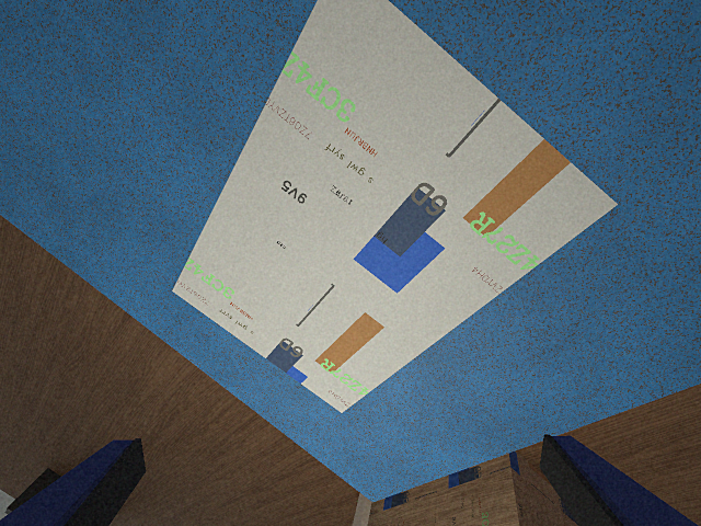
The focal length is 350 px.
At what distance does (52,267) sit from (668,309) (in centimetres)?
186.8

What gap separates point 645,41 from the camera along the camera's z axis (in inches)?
6.72

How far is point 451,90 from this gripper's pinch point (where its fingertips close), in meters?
0.20

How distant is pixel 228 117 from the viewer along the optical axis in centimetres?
24.3

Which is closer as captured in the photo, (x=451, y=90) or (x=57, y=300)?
(x=451, y=90)

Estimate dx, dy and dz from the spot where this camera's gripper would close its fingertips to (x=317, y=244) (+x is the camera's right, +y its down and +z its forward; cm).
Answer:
(-2.5, -5.7, 19.4)

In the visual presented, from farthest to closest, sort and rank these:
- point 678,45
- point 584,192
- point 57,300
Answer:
point 57,300, point 584,192, point 678,45

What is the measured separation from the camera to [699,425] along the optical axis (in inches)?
39.89

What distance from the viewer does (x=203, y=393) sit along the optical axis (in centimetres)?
157.7

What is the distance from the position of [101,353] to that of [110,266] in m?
1.64

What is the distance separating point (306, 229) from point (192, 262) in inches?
4.76

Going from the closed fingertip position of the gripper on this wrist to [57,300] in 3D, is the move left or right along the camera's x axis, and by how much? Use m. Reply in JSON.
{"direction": "left", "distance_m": 1.282}

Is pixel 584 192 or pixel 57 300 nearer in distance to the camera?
pixel 584 192

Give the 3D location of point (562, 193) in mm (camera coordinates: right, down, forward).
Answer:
(129, -42, 212)

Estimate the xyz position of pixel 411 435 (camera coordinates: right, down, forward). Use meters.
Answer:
(0.061, 0.174, 0.350)

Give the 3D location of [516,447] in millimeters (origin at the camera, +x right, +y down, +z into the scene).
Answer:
(153, 170, 321)

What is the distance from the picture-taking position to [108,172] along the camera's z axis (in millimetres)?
292

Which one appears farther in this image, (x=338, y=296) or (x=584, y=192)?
(x=338, y=296)

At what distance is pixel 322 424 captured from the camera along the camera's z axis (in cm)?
37.8

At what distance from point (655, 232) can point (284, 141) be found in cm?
24.0

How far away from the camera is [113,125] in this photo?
10.60 inches

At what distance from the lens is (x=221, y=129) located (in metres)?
0.25

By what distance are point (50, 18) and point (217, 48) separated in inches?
5.05

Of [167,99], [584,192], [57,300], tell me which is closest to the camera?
[584,192]

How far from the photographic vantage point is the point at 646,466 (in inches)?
44.53

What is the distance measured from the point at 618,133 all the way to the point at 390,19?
0.14m
